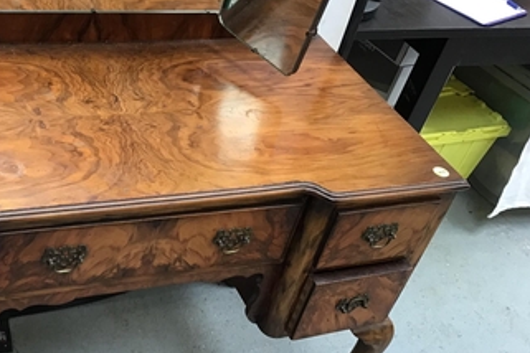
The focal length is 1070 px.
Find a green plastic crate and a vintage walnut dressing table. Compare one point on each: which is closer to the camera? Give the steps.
Green plastic crate: at (463, 127), depth ≈ 265.7 cm
Vintage walnut dressing table: at (68, 147), depth ≈ 166.9 cm
Comparison: 166.9 < 265.7
Closer: vintage walnut dressing table
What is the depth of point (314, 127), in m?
1.812
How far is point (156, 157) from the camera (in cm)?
168.5
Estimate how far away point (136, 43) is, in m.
1.912
